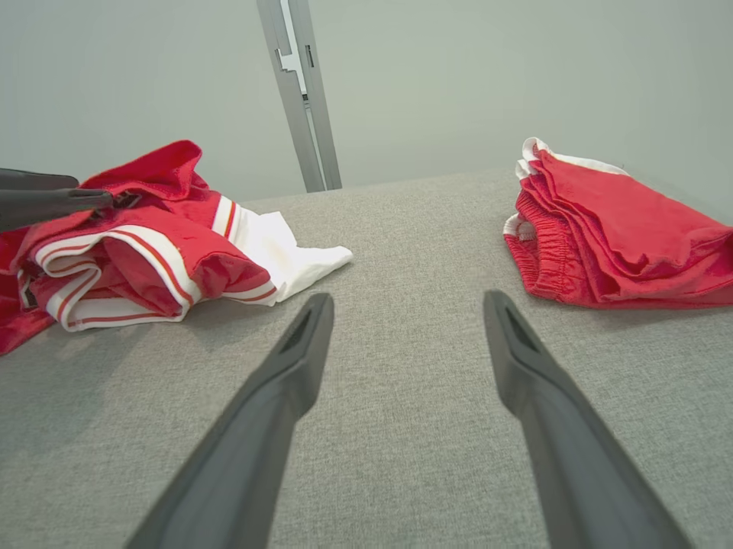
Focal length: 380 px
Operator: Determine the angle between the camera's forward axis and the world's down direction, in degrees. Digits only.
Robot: 49
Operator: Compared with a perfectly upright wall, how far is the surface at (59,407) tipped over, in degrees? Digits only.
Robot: 90
